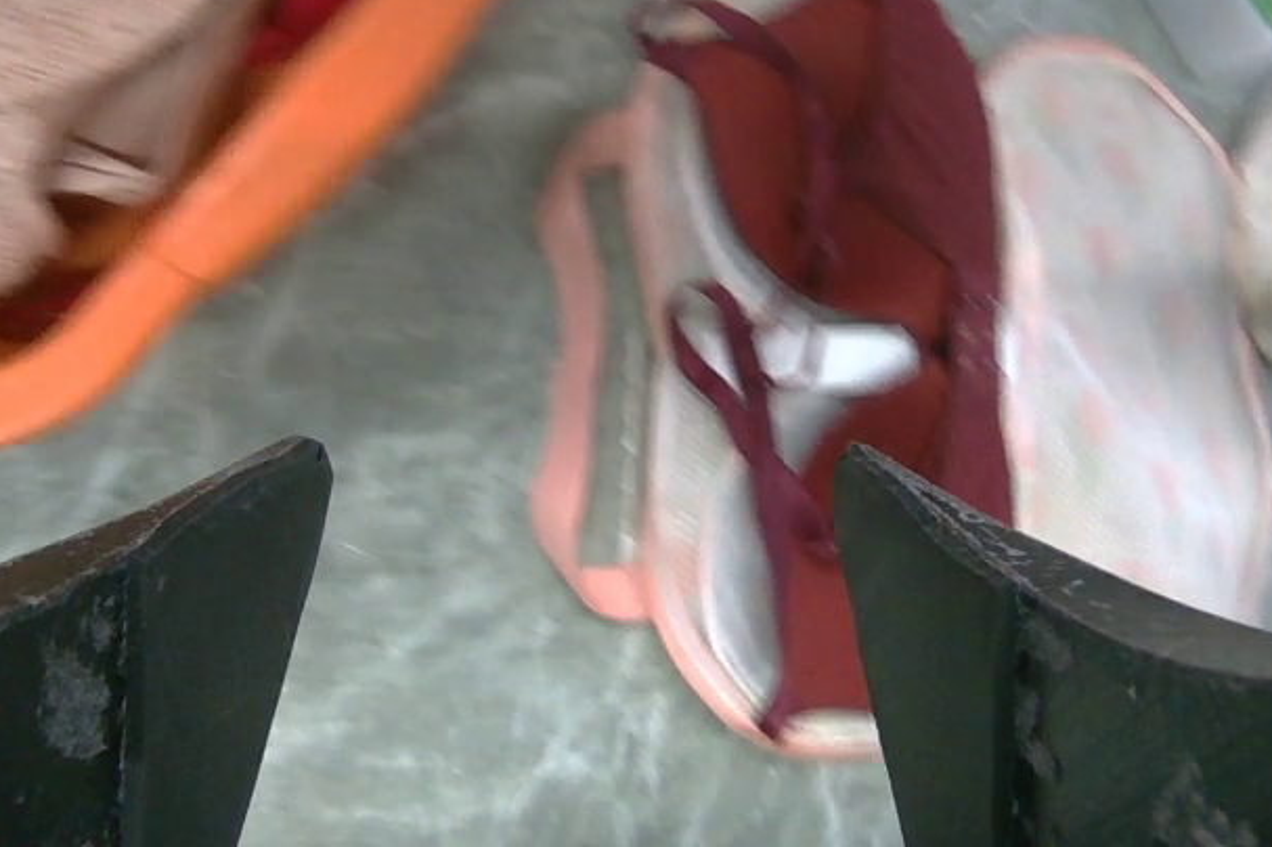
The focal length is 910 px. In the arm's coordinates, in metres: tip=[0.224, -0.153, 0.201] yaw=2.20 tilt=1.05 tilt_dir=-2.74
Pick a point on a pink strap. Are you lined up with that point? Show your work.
Pink strap: pixel (606, 583)
Going straight down, the gripper lands at: (404, 453)
Error right in the picture ≈ 0.078 m
Error up in the picture ≈ -0.049 m
Picture right, in the arm's axes = (cos(yaw), sin(yaw)) = (cos(2.20), sin(2.20)) = (-0.589, 0.808)
Picture up, in the arm's axes = (-sin(yaw), cos(yaw)) = (-0.808, -0.589)
Move = error right * picture right + error up * picture up = 0.078 * (-0.589, 0.808) + (-0.049) * (-0.808, -0.589) = (-0.006, 0.092) m
Target = tip + move = (0.224, -0.153) + (-0.006, 0.092) = (0.218, -0.061) m
Length of the move = sqrt((-0.006)^2 + 0.092^2) = 0.092 m
Lined up (within 0.02 m)? 0.092 >= 0.02, so no
